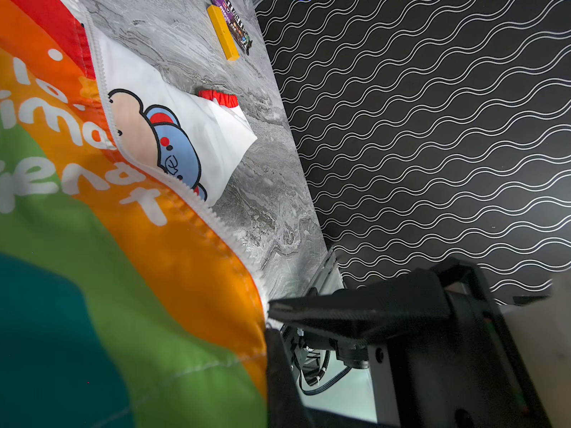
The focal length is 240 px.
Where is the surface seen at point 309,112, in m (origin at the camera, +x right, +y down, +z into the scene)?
(0.066, -0.276, 0.690)

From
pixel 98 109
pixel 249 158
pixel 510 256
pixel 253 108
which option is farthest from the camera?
pixel 510 256

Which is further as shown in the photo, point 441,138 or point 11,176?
point 441,138

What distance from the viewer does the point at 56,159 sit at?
0.117 m

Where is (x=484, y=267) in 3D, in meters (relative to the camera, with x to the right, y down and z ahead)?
(0.449, 0.112, 0.588)

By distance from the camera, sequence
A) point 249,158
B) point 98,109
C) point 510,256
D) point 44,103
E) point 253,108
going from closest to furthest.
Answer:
1. point 44,103
2. point 98,109
3. point 249,158
4. point 253,108
5. point 510,256

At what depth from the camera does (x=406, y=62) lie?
55.7 centimetres

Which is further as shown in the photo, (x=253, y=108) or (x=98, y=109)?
(x=253, y=108)

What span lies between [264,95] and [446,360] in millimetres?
580

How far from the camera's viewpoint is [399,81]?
0.572 m

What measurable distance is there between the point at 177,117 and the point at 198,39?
22.7 centimetres

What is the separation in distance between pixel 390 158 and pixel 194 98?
49.5cm

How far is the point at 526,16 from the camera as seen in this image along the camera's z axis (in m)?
0.459

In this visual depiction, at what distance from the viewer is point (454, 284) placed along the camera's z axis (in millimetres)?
133

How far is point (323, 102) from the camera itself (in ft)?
2.184

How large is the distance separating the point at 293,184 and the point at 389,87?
1.034 feet

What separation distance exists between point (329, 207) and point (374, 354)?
0.597 meters

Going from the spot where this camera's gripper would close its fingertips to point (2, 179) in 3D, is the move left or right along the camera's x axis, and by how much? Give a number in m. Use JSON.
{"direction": "left", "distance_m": 0.124}

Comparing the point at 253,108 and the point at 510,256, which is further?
the point at 510,256

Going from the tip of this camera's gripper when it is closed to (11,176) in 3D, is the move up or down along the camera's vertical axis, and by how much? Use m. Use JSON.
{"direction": "up", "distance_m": 0.062}

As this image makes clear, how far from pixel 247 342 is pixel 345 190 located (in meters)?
0.648

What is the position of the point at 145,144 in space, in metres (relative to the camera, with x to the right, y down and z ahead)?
(-0.151, -0.070, 0.242)

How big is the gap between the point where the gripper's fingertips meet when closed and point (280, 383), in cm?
2.8

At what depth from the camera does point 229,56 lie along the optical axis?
0.458 m

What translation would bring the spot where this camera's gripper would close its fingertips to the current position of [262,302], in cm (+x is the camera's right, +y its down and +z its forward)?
(-0.2, -1.0, 1.1)

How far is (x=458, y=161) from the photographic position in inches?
22.03

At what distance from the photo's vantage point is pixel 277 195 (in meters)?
0.532
